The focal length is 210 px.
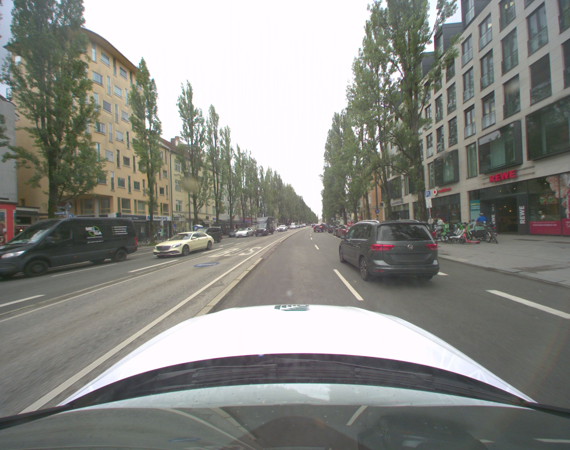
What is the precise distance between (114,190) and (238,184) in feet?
77.5

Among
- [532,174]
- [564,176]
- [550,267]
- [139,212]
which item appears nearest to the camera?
[550,267]

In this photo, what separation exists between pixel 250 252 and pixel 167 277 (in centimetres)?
570

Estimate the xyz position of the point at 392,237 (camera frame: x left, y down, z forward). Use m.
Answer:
(-2.43, 0.33, 4.99)

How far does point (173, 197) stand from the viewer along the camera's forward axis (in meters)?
38.3

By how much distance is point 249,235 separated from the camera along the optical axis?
3605 cm

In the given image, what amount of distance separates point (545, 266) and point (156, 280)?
11.6m

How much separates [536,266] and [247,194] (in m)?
52.4

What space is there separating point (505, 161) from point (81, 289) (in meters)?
34.2

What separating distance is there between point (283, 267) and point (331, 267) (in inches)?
65.9

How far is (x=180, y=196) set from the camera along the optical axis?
40285 millimetres

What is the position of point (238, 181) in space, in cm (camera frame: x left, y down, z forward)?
(1130, -932, 4800)

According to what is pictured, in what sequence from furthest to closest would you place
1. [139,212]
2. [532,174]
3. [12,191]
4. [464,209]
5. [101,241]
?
1. [139,212]
2. [12,191]
3. [464,209]
4. [532,174]
5. [101,241]

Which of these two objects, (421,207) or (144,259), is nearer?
(144,259)

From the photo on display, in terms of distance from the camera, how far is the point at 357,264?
626 cm

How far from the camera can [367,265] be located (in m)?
5.57

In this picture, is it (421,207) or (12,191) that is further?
(12,191)

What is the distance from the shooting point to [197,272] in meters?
7.08

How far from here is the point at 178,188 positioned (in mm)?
40275

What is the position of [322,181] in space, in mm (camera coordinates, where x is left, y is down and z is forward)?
(-9159, -11226, 57548)

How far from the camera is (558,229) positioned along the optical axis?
13645 mm

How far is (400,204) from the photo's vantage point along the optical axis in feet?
110

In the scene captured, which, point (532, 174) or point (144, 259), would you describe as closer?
point (144, 259)
